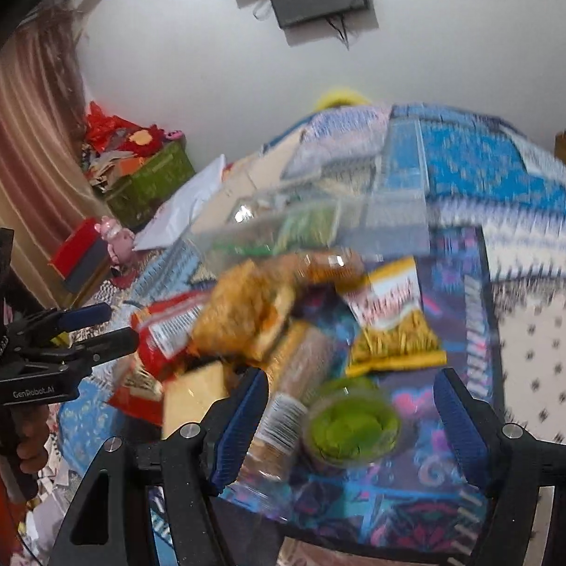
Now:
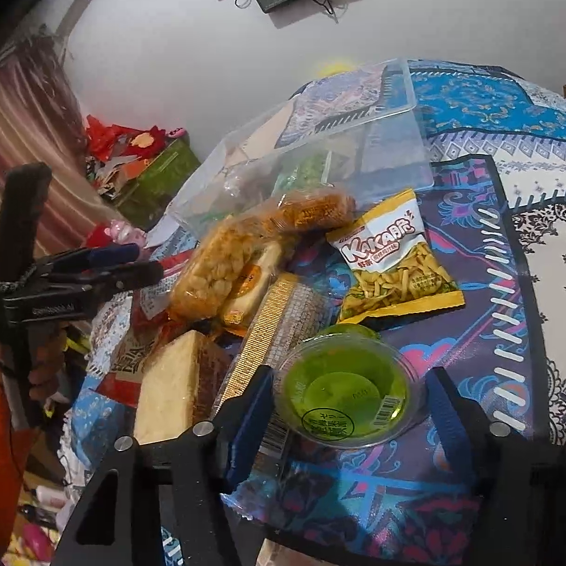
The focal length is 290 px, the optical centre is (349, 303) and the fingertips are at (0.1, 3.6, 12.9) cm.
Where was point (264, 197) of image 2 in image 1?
[274, 237]
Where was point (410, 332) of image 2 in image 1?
[404, 382]
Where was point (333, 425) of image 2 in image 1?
[346, 450]
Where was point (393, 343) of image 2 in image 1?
[390, 389]
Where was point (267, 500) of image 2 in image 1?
[284, 505]
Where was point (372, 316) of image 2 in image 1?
[376, 369]
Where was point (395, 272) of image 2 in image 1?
[396, 333]
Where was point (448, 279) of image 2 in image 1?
[436, 342]
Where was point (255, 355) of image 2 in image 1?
[274, 388]
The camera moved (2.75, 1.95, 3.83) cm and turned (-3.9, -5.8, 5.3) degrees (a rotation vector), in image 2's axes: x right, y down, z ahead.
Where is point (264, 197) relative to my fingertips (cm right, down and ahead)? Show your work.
Match in image 1: (274, 237)
Lens distortion: too large to triangulate
Depth: about 23.4 cm
Right of the camera: about -7.5 cm
Down from the camera: about -9.3 cm
Offset = (right, down, depth) - fingertips = (-7.5, -9.3, 23.4) - (0.1, 3.6, 12.9) = (-7.6, -12.9, 10.5) cm
Between the fingers? no
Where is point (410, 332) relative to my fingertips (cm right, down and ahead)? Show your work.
Match in image 1: (404, 382)
Lens distortion: small
Without the rotation = (404, 382) rotated by (3.9, 5.8, -5.3) degrees = (440, 356)
Disparity in x = 440 - 410 = 30 px
Pixels from centre = 440 - 349 = 91 px
Depth = (focal length * move right - pixels from centre * move ahead) / disparity = (290 * 2.75 - 91 * 3.83) / 30 = (797.5 - 348.53) / 30 = 448.97 / 30 = 15.0 cm
Right of the camera: about 3.3 cm
Down from the camera: about 1.6 cm
Offset = (right, down, depth) - fingertips = (3.3, 1.6, 15.0) - (0.1, 3.6, 12.9) = (3.2, -2.0, 2.1) cm
Between the fingers? no
